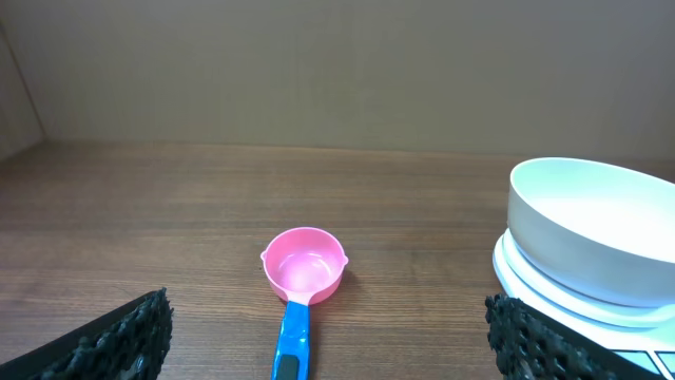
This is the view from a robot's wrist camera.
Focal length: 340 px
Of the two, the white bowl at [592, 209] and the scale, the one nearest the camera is the scale.
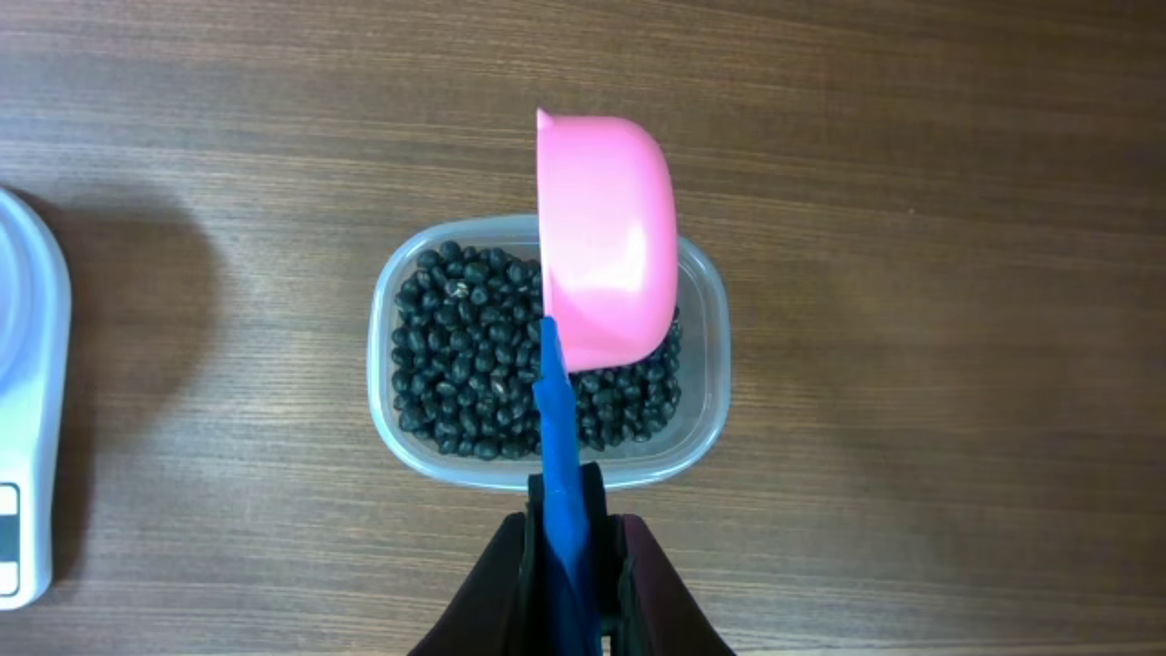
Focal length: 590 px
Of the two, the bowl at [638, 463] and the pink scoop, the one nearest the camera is the pink scoop.
